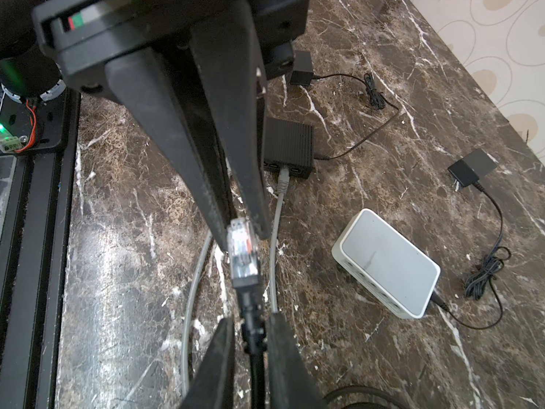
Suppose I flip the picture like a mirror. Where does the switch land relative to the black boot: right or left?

Left

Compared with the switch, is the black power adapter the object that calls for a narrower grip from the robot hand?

Yes

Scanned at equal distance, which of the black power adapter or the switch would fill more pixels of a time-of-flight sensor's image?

The switch

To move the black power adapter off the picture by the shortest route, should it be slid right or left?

Right

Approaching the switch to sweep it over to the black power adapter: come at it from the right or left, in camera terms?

Left

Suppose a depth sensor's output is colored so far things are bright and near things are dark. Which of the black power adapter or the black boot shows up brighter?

The black power adapter

